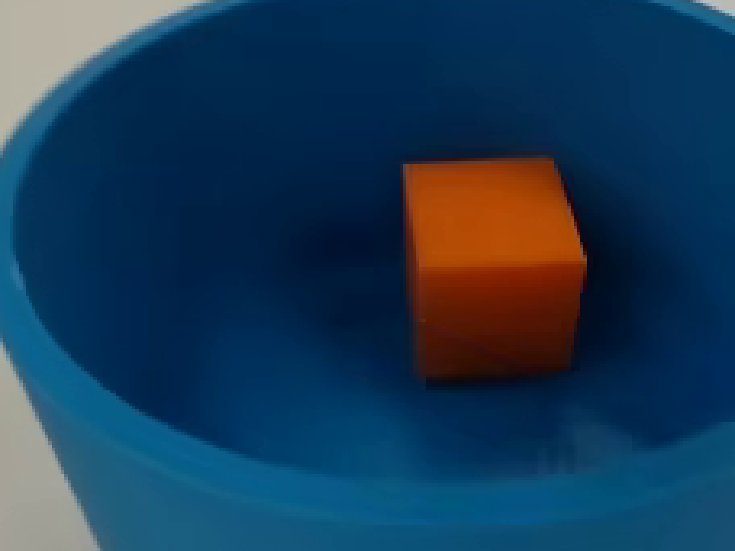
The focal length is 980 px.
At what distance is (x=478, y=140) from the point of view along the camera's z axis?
272mm

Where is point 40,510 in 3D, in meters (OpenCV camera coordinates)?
(-0.082, 0.060, 0.254)

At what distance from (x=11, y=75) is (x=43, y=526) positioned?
0.234 m

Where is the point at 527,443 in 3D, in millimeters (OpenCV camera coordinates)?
(41, 44, 252)

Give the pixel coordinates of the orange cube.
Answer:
(494, 262)

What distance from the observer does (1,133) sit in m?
0.387

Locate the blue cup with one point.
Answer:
(394,549)

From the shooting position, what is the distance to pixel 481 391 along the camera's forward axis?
266mm

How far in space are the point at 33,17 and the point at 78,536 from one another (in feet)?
0.953

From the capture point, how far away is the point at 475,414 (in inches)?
10.20

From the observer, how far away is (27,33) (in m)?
0.448

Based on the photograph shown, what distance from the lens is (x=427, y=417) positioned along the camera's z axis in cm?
25.9

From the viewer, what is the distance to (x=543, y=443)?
251 mm

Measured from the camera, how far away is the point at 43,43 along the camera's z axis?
0.441 meters
